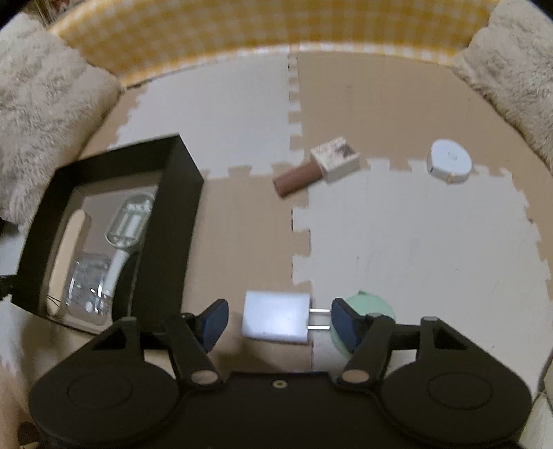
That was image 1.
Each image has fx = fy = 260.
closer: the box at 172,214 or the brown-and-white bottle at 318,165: the box
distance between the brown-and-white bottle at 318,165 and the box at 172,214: 136mm
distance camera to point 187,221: 224mm
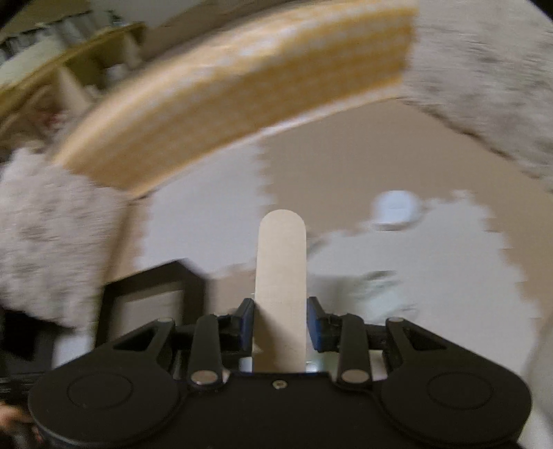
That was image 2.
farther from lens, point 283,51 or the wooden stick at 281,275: point 283,51
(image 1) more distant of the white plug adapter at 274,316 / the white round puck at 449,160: the white round puck
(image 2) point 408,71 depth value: 375mm
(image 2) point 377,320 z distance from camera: 247mm
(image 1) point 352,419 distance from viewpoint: 42mm
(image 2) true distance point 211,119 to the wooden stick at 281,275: 425mm
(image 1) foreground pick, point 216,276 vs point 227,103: point 216,276
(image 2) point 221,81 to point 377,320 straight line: 429mm
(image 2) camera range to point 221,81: 373mm
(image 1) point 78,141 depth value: 313mm
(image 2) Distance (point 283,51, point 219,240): 333mm
